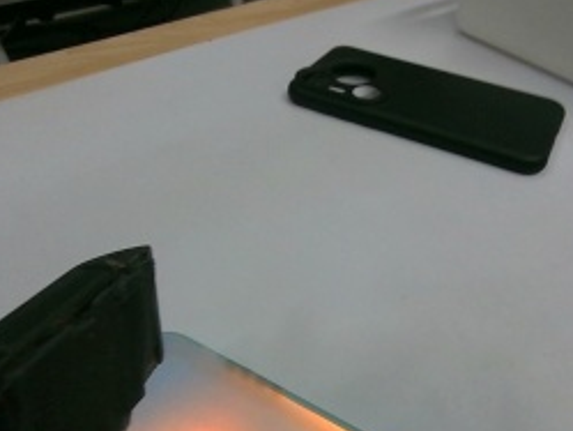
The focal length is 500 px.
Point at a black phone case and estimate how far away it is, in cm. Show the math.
Pixel: (493, 123)
Edges: (297, 73), (553, 141)
Size in the image = √((553 − 297)² + (141 − 73)²) = 265 px
Physical size ≈ 16.0 cm
Distance = focal length × physical size / size in the image = 500 × 16.0 / 265 = 30.2 cm
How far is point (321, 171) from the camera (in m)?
0.266
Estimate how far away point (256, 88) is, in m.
0.326
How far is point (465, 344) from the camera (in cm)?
19.5
